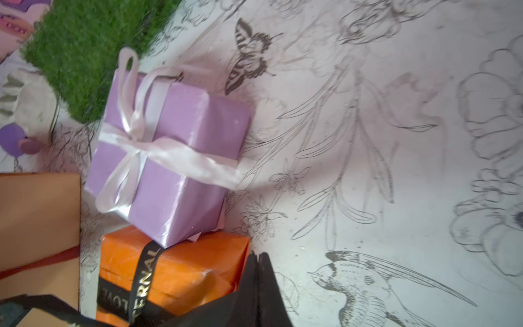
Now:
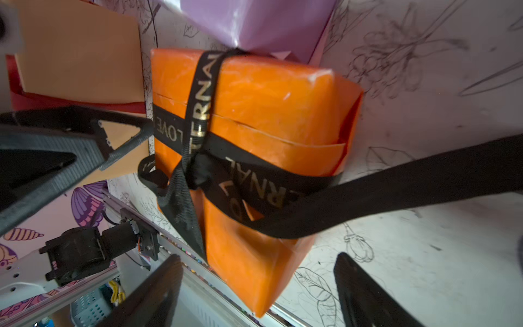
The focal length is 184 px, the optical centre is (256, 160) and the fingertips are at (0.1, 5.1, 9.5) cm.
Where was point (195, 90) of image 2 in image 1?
[139, 276]
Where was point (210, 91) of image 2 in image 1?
[150, 278]
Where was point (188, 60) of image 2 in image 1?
[133, 250]
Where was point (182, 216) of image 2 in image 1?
out of view
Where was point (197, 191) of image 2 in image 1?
out of view
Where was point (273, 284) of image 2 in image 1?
out of view
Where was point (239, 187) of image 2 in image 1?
out of view
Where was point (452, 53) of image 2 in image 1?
[282, 219]
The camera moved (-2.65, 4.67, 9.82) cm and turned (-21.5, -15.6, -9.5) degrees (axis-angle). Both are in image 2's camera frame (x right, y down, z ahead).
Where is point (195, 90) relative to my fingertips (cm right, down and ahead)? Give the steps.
Same point in image 1: (139, 276)
Lens distortion: small, but non-square pixels can throw off triangulation
Depth by eye ≈ 9.8 cm
Right of the camera ≈ -3.3 cm
Down from the camera ≈ -3.5 cm
From the fingertips = (right, down, depth) - fingertips = (-3.3, -3.5, 9.8) - (0.1, 5.1, 9.5) = (-3.4, -8.6, 0.3) cm
Would closing now pinch that exact spot? no
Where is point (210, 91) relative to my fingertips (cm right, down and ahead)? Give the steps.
Same point in image 1: (150, 278)
Lens distortion: small, but non-square pixels can throw off triangulation
Depth by eye ≈ 9.5 cm
Right of the camera ≈ -2.4 cm
Down from the camera ≈ -3.3 cm
From the fingertips = (right, down, depth) - fingertips = (-2.4, -3.3, 9.5) - (0.1, 5.1, 9.5) = (-2.5, -8.4, 0.0) cm
Would closing now pinch that exact spot? no
